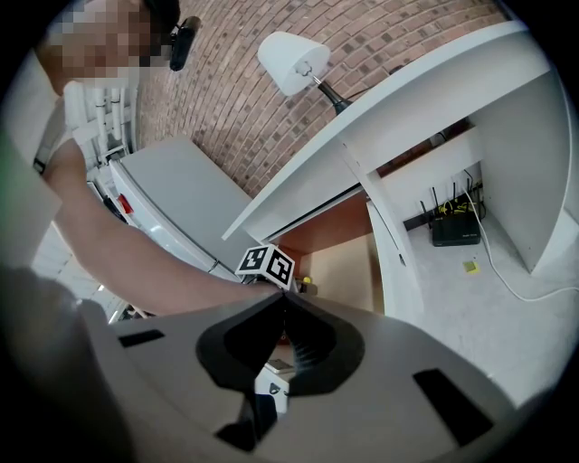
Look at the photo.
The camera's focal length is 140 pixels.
The point at (315, 243) has a depth from the camera of 37 cm.
Comparing the point at (242, 255) with the point at (289, 274), the object at greater depth is the point at (242, 255).
From where the picture was taken, the point at (229, 141) is about 78 cm away.
